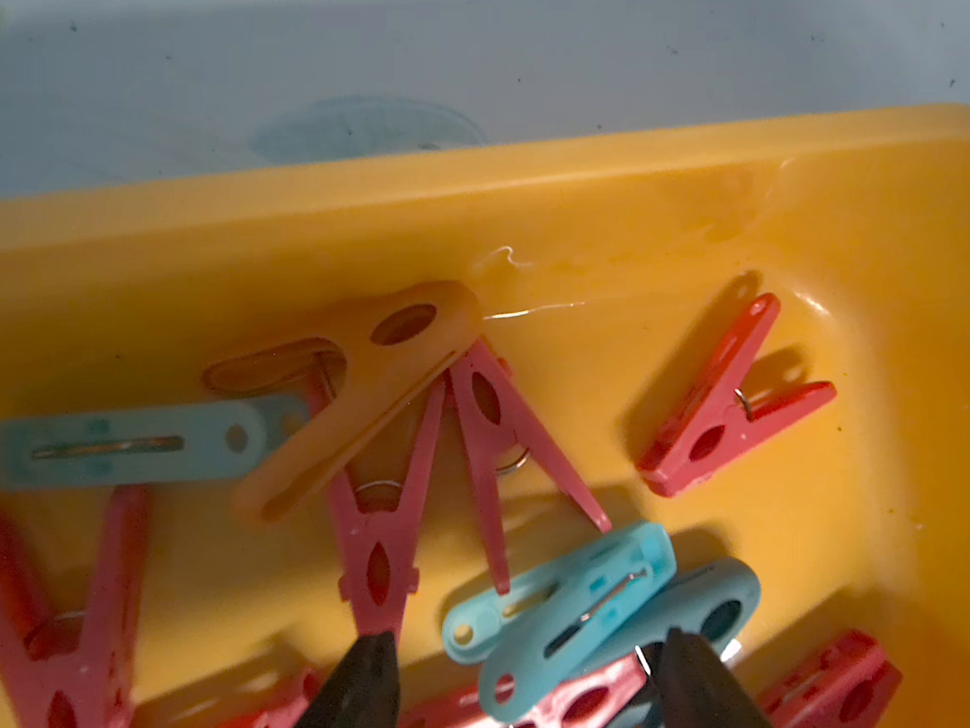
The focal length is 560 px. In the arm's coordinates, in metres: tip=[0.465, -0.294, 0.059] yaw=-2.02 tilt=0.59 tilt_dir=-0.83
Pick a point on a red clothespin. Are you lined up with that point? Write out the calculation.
Red clothespin: pixel (825, 706)
Where the gripper would land: (493, 571)
Offset right in the picture ≈ 0.087 m
Offset up in the picture ≈ -0.038 m
Picture right, in the arm's axes = (cos(yaw), sin(yaw)) = (cos(-2.02), sin(-2.02)) = (-0.434, -0.901)
Picture up, in the arm's axes = (-sin(yaw), cos(yaw)) = (0.901, -0.434)
Move = offset right × picture right + offset up × picture up = 0.087 × (-0.434, -0.901) + (-0.038) × (0.901, -0.434) = (-0.072, -0.062) m
New position = tip + move = (0.465, -0.294) + (-0.072, -0.062) = (0.393, -0.356) m
Distance to move = √((-0.072)² + (-0.062)²) = 0.095 m
Lined up (within 0.02 m)? 0.095 ≥ 0.02, so no
